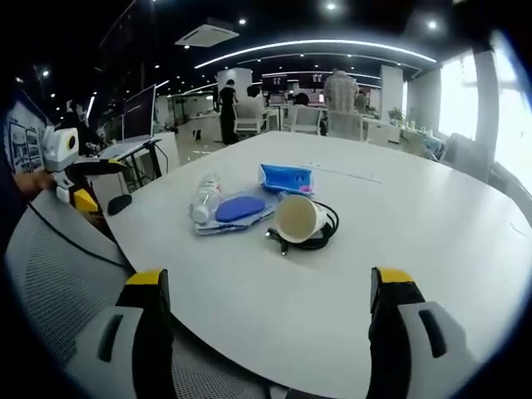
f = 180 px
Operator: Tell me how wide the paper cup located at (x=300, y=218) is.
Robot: approximately 2.8 inches
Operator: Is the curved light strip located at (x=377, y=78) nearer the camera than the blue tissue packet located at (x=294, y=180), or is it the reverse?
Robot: the blue tissue packet
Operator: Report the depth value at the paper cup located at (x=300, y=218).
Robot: approximately 10.1 inches
